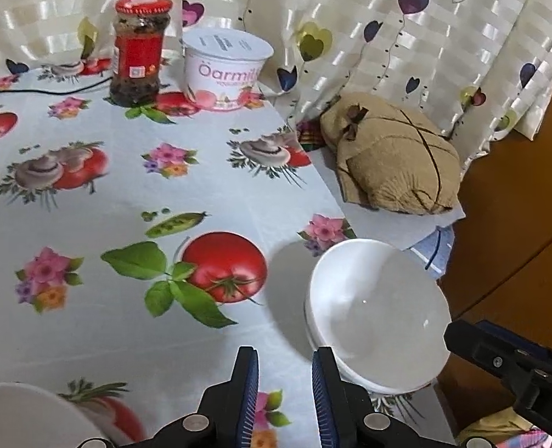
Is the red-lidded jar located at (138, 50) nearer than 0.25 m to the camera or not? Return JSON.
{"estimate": false}
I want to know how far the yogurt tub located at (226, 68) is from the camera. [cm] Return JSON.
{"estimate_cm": 36.0}
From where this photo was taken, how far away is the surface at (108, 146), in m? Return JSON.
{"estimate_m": 0.319}
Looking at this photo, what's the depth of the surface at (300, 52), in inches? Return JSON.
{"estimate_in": 22.0}
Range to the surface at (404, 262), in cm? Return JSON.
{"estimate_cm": 24.0}
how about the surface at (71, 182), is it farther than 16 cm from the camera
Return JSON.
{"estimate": true}
